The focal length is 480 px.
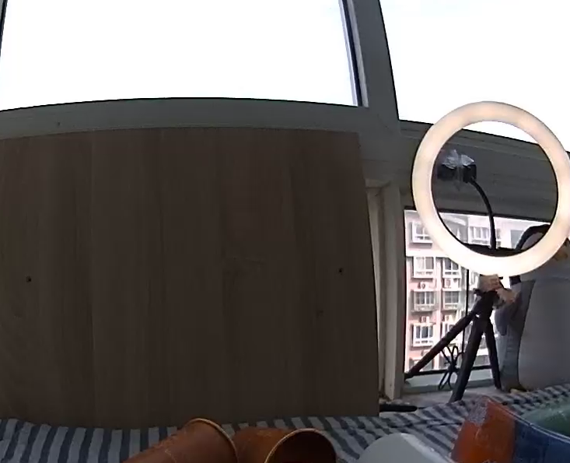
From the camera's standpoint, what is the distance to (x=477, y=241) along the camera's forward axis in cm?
75.3

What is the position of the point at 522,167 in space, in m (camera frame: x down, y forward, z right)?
(-0.133, 0.804, 0.441)

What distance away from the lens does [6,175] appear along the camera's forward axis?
57.4 centimetres

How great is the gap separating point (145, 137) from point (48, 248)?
200 mm

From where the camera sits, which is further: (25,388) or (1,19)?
(1,19)

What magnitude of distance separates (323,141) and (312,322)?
26.0 centimetres

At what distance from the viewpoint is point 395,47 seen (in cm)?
82.1

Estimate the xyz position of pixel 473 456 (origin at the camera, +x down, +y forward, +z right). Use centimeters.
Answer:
(15.1, 30.0, 14.4)

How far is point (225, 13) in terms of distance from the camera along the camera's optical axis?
74.3cm

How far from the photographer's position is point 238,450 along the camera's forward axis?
0.370m

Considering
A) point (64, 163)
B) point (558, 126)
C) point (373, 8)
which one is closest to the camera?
point (64, 163)

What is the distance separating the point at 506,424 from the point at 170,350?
1.357 ft

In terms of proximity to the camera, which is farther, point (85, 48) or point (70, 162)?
point (85, 48)

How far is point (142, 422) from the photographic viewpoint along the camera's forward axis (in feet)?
1.794

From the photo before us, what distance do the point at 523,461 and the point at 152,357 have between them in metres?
0.446

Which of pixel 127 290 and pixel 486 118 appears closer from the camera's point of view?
pixel 127 290

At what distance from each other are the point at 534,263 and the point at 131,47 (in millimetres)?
694

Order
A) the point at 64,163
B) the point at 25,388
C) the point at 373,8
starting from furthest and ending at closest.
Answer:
1. the point at 373,8
2. the point at 64,163
3. the point at 25,388

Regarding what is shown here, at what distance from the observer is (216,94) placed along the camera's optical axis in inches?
28.53

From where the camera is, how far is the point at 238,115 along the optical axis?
2.294ft

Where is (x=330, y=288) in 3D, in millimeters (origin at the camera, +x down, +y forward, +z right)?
(75, 647, 63)

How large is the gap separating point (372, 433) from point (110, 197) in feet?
1.458

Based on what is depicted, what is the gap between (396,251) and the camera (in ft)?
2.472
